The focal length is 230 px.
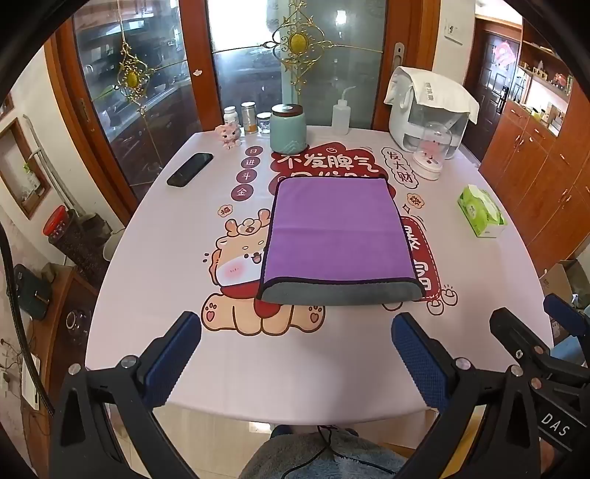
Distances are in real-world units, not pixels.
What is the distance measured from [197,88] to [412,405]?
107.3 centimetres

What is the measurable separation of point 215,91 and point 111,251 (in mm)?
1225

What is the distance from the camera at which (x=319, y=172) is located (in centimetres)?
58.0

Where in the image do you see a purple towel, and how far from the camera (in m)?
[334,230], 0.455 m

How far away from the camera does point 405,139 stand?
0.63 meters

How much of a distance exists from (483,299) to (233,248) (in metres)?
0.55

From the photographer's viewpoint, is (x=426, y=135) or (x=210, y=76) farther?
(x=210, y=76)

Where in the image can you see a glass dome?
(431, 155)

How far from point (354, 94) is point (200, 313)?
0.87 m

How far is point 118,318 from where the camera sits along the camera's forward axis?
0.34 metres

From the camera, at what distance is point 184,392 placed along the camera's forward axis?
278 millimetres

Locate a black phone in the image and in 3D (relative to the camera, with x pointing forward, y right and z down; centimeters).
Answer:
[190, 170], at (59.9, -30.8, -23.8)

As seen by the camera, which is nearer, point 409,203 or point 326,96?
point 409,203

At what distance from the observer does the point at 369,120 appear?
77.6cm

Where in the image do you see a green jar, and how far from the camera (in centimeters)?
(288,129), 56.0 centimeters

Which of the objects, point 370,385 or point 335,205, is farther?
point 335,205

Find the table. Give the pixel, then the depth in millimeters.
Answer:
(155, 287), 386 millimeters

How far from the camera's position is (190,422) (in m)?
0.80

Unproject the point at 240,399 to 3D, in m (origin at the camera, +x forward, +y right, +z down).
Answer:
(0.279, -0.078, 0.224)

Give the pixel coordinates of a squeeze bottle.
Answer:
(341,116)

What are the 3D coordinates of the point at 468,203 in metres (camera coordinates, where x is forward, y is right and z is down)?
(0.469, 0.472, -0.124)

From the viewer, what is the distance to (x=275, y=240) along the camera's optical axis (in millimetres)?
444

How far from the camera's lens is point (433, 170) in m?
0.55
